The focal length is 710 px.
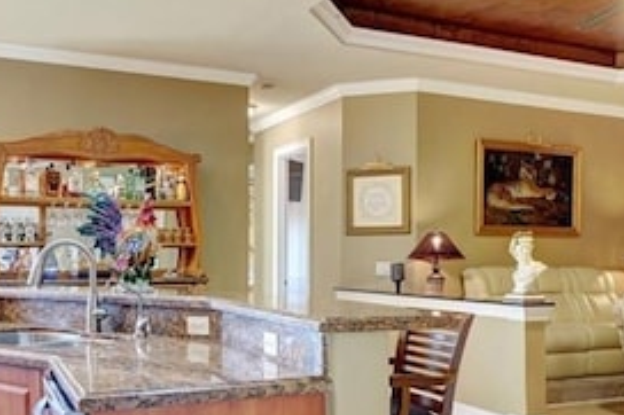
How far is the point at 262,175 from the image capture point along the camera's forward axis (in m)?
8.32

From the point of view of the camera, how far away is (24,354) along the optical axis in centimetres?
237

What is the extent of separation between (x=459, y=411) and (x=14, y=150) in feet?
12.4

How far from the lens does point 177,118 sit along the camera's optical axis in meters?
5.94

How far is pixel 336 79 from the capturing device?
6.41 meters

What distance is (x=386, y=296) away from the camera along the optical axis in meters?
5.64

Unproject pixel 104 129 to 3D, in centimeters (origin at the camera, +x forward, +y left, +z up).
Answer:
(557, 162, 59)

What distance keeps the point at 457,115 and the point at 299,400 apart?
5098mm

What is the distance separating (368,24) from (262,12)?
1042mm

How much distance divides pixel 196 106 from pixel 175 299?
3.46m

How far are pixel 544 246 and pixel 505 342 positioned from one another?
245cm

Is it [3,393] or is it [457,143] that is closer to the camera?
[3,393]

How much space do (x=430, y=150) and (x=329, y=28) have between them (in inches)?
73.9

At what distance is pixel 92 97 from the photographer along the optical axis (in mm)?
5638

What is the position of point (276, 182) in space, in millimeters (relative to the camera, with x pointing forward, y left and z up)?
(7947, 402, 263)

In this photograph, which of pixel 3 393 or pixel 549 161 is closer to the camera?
pixel 3 393

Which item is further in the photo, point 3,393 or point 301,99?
point 301,99

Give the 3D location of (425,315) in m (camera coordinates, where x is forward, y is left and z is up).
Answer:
(2.08, -0.33, -0.32)

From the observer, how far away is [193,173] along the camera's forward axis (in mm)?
5793

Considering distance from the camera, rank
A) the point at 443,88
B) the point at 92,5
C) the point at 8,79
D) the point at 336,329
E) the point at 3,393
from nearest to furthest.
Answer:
the point at 336,329 < the point at 3,393 < the point at 92,5 < the point at 8,79 < the point at 443,88

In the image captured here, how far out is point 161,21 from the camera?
4.84 meters

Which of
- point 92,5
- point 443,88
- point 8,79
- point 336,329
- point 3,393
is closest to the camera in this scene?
point 336,329

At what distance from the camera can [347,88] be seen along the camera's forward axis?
6589mm
